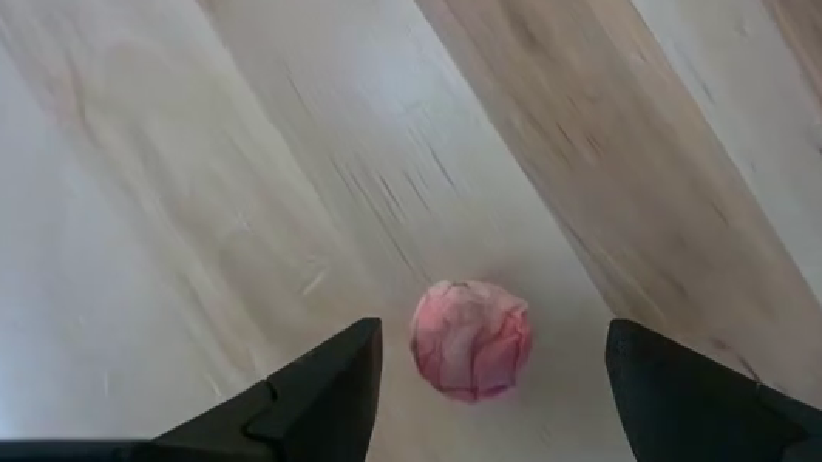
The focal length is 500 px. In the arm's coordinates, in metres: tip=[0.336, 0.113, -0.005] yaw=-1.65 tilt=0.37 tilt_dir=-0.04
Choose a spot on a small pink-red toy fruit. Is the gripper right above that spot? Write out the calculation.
Small pink-red toy fruit: pixel (472, 339)
Spot straight below the gripper: (505, 345)
Error right in the picture ≈ -0.007 m
Error up in the picture ≈ 0.002 m
Picture right, in the arm's axes = (cos(yaw), sin(yaw)) = (cos(-1.65), sin(-1.65)) = (-0.079, -0.997)
Picture up, in the arm's axes = (-sin(yaw), cos(yaw)) = (0.997, -0.079)
Move = error right * picture right + error up * picture up = -0.007 * (-0.079, -0.997) + 0.002 * (0.997, -0.079) = (0.003, 0.007) m
New position = tip + move = (0.336, 0.113) + (0.003, 0.007) = (0.339, 0.120) m
Distance to move = sqrt(0.003^2 + 0.007^2) = 0.008 m
Lined up (within 0.02 m)? 0.008 < 0.02, so yes
